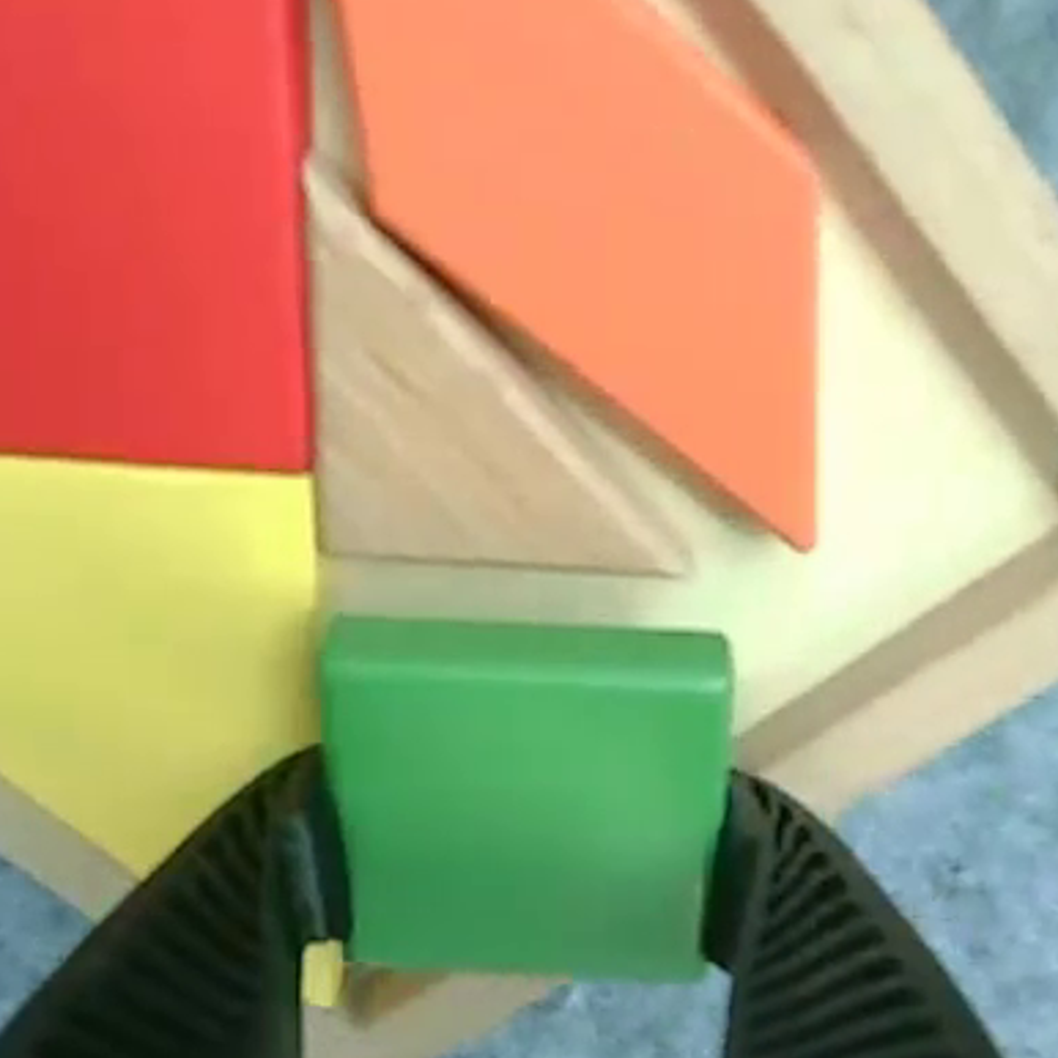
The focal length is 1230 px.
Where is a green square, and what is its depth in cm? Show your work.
Position in the image: (527, 774)
Endpoints: (332, 790), (721, 808)
Span in pixels = sqrt((721 - 332)^2 + (808 - 790)^2) = 389 px
Actual span ≈ 3.5 cm
Distance from the camera = focal length * actual span / span in pixels = 1230 * 3.5 / 389 = 11.1 cm
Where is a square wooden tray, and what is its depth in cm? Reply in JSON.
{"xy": [1031, 497], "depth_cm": 11.6}
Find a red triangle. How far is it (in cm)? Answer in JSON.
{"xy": [4, 223], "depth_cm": 10.0}
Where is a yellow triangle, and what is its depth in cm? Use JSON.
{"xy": [94, 623], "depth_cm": 11.9}
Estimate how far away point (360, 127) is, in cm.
9.8
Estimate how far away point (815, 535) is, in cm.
11.3
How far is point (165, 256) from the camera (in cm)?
10.1
